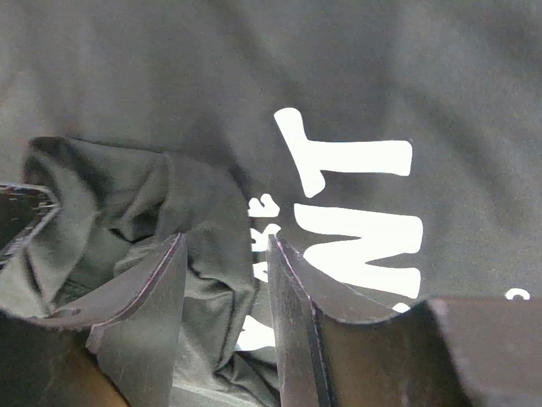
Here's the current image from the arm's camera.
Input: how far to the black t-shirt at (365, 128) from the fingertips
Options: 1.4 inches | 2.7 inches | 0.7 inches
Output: 2.7 inches
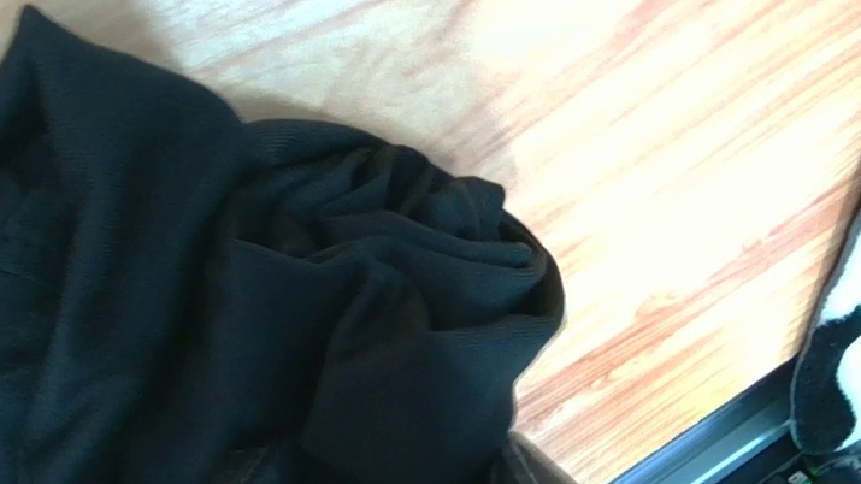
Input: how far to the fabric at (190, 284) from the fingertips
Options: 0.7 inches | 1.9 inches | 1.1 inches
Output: 1.9 inches
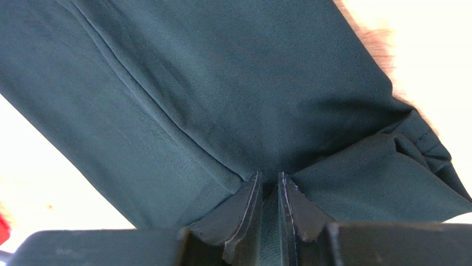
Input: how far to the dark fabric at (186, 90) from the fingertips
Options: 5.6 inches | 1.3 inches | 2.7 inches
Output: 2.7 inches
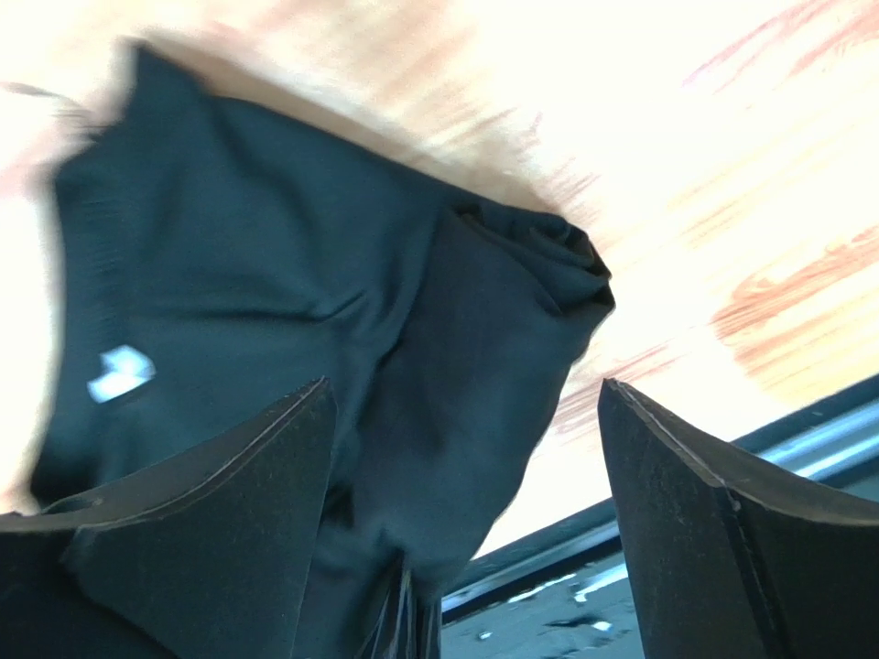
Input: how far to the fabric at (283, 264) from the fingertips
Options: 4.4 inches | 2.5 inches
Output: 4.4 inches
